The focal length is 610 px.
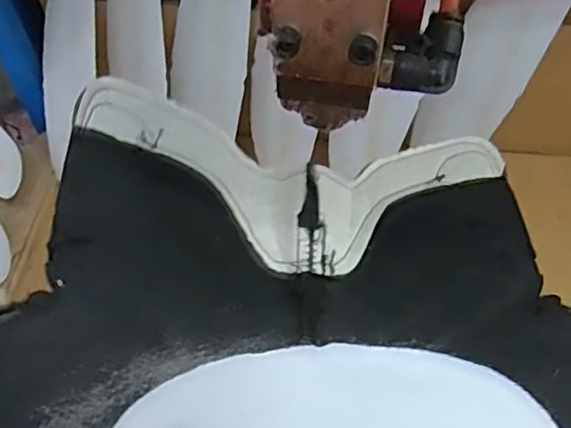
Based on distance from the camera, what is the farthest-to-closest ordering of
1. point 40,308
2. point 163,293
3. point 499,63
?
point 499,63 > point 163,293 > point 40,308

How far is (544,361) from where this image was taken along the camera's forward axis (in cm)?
29.3

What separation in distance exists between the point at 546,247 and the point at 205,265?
0.35 meters

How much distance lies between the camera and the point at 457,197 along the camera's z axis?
35.0 cm

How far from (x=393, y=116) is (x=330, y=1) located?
35.5 cm

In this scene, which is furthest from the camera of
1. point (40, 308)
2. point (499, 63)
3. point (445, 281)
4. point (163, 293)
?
point (499, 63)

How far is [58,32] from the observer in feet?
1.80

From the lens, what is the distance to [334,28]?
188 millimetres

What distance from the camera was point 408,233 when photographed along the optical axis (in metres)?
0.34

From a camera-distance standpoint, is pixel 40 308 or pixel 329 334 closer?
pixel 40 308

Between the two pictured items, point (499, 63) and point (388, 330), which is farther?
point (499, 63)

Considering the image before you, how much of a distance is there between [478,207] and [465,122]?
19.6cm

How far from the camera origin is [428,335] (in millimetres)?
308

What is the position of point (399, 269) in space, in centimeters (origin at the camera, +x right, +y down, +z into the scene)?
(6.2, 3.0, 32.7)

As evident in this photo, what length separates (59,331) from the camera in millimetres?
265

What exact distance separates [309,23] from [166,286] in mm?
154

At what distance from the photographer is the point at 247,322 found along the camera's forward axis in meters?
0.30

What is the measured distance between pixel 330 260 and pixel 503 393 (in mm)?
106

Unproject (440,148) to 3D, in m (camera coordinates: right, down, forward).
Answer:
(0.093, -0.038, 0.371)

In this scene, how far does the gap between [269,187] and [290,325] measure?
7.8 centimetres

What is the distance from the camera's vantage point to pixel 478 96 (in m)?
0.52

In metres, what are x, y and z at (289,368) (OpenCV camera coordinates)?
(0.002, 0.076, 0.293)

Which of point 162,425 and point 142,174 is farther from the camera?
point 142,174
